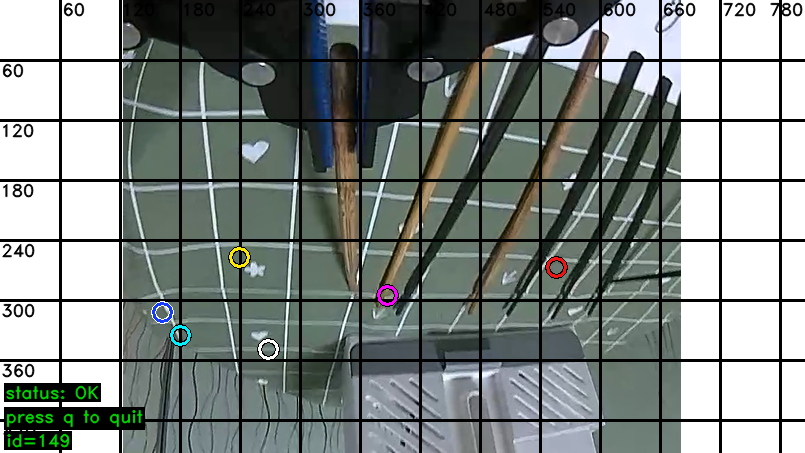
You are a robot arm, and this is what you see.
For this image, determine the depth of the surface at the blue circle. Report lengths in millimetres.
~297mm

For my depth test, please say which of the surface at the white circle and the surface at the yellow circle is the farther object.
the surface at the white circle

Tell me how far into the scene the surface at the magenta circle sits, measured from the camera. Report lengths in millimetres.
~327mm

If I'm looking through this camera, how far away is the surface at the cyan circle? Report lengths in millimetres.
~334mm

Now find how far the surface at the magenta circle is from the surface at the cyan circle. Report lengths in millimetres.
~186mm

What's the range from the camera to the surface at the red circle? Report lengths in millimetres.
~334mm

